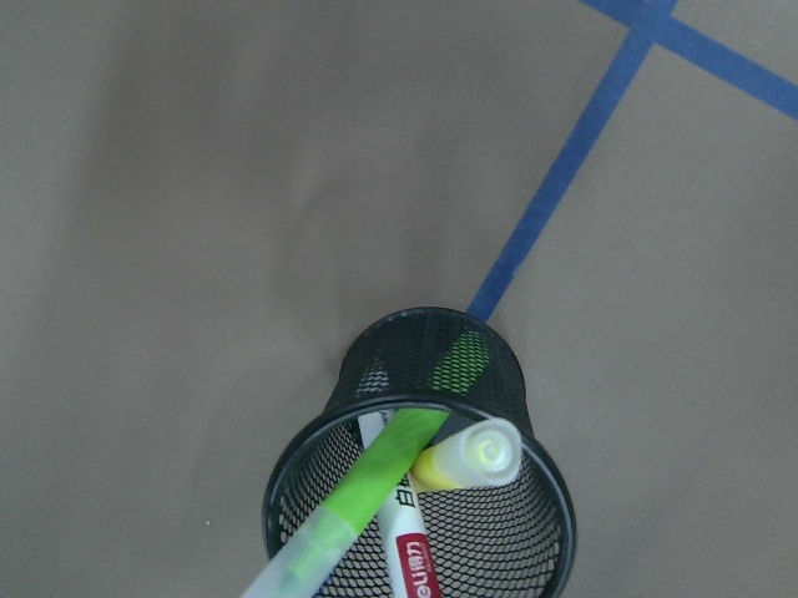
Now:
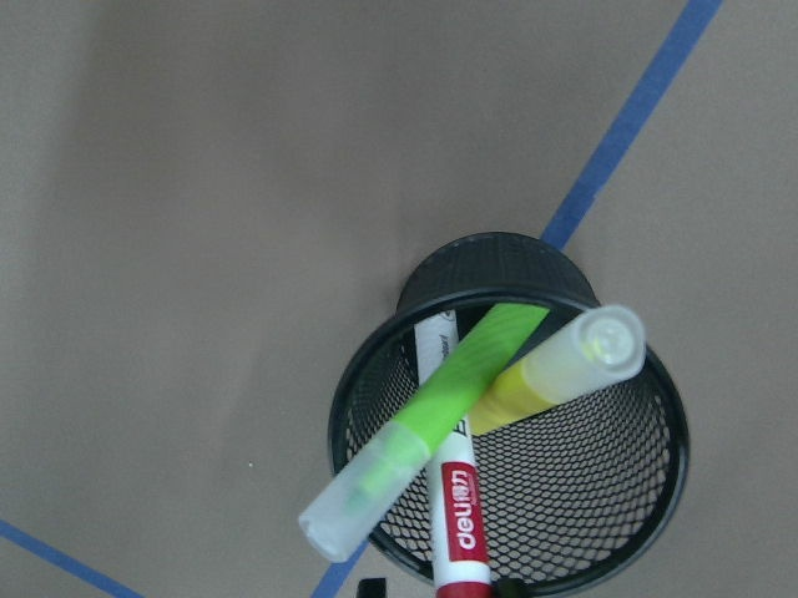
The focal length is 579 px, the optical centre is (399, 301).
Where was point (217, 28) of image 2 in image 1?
[163, 125]
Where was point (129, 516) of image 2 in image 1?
[91, 573]
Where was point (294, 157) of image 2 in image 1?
[239, 241]
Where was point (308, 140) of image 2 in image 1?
[252, 225]
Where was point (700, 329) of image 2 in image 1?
[613, 390]
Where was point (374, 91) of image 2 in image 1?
[311, 182]
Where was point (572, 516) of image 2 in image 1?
[493, 575]
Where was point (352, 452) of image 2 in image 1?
[286, 535]
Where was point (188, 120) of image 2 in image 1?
[139, 207]
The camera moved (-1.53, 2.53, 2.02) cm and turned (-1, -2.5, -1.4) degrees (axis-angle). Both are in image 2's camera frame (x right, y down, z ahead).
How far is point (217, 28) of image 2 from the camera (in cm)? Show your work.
In image 1: (163, 125)
Lens distortion: small
With the camera's turn undone = (163, 125) rotated by (1, 2.5, 1.4) degrees = (195, 112)
Parallax in y = 112 - 28 = 84 px
Pixels from centre = 112 - 301 = -189 px
Depth = (focal length × move down - pixels from centre × move ahead) / parallax = (579 × 2.53 - (-189) × 2.02) / 84 = (1464.87 - (-381.78)) / 84 = 1846.65 / 84 = 22.0 cm
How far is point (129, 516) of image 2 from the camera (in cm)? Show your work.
In image 1: (91, 573)
Lens distortion: small
With the camera's turn undone = (91, 573) rotated by (1, 2.5, 1.4) degrees = (119, 548)
Parallax in y = 548 - 516 = 32 px
Pixels from centre = 548 - 301 = 247 px
Depth = (focal length × move down - pixels from centre × move ahead) / parallax = (579 × 2.53 - 247 × 2.02) / 32 = (1464.87 - 498.94) / 32 = 965.93 / 32 = 30.2 cm
